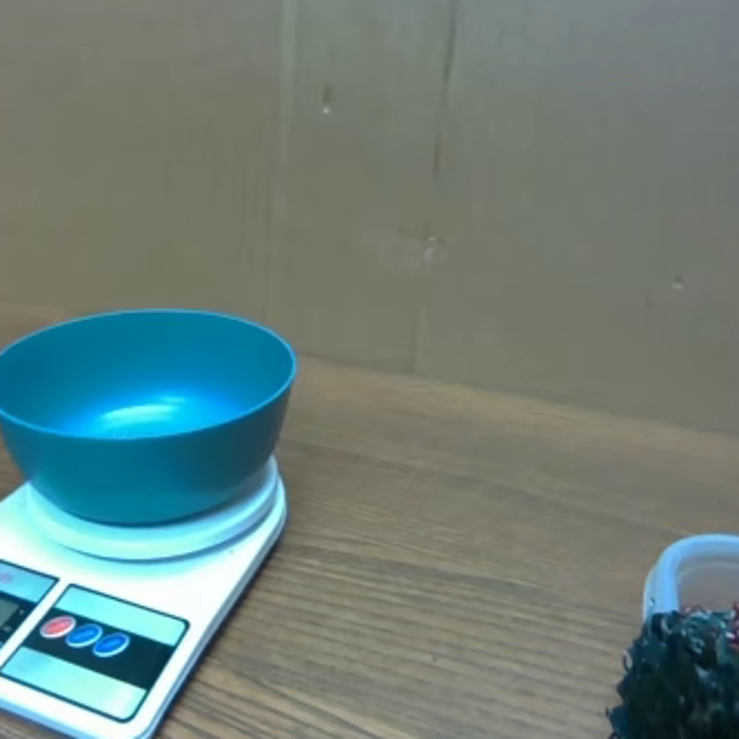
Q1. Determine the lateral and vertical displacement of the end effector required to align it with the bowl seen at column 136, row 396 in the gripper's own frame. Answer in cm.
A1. Go 10.0 centimeters left and 13.2 centimeters down.

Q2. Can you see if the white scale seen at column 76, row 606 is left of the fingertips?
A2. Yes.

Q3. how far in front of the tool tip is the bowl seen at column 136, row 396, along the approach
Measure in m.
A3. It's 0.355 meters.

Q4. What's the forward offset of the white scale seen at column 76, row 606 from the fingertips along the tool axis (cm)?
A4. About 19.4 centimeters, forward only.

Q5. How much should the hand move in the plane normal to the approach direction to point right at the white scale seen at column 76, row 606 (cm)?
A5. Shift 10.0 centimeters left and 16.6 centimeters down.

